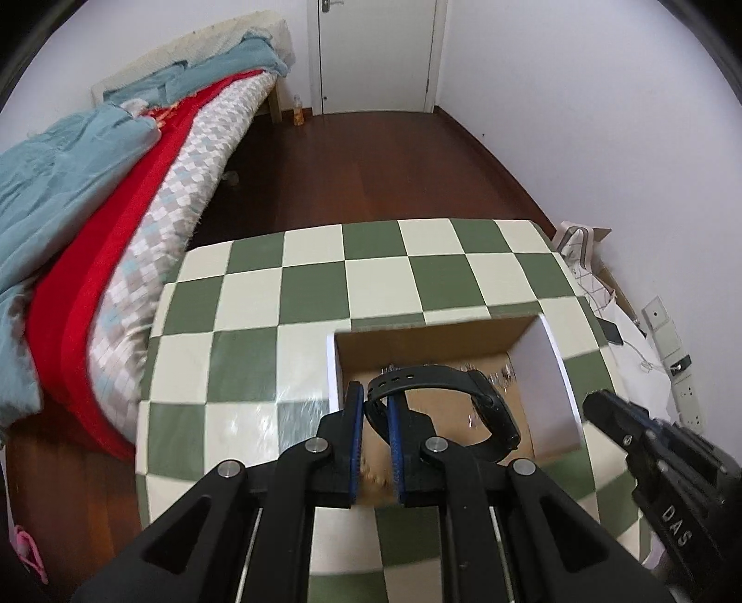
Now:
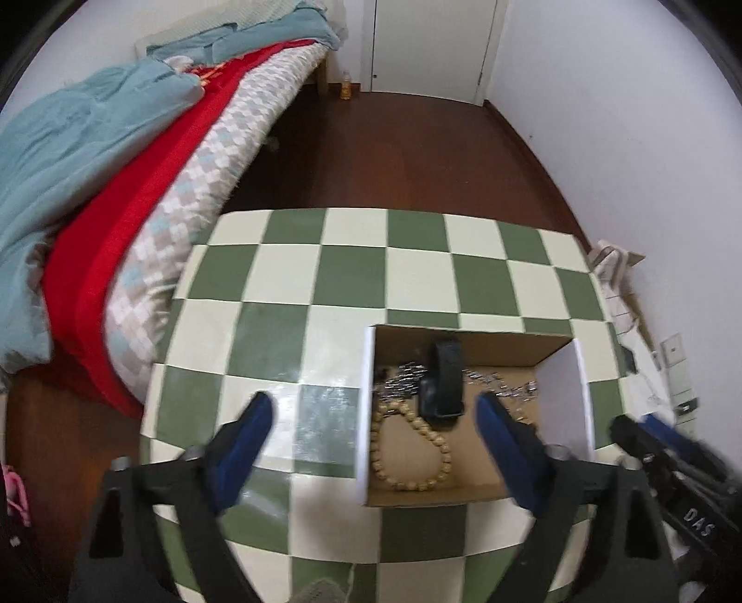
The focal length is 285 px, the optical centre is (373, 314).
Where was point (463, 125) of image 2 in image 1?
[416, 133]
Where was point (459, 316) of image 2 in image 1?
[424, 314]
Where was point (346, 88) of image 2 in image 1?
[298, 114]
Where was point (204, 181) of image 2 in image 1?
[168, 220]
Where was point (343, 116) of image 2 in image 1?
[298, 142]
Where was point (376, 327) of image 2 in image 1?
[335, 335]
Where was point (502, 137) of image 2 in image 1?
[455, 140]
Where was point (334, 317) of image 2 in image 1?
[302, 333]
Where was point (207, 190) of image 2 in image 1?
[171, 230]
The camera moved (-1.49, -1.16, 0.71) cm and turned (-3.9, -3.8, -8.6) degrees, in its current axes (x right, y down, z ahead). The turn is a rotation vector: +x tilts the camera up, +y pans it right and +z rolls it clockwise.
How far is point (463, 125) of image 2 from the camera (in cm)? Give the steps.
Same point in image 1: (416, 133)
Lens distortion: too large to triangulate
Estimated depth ~ 141.4 cm
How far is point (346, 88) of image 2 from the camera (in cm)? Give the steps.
Same point in image 1: (298, 114)
Lens distortion: too large to triangulate
Estimated depth ~ 146.2 cm
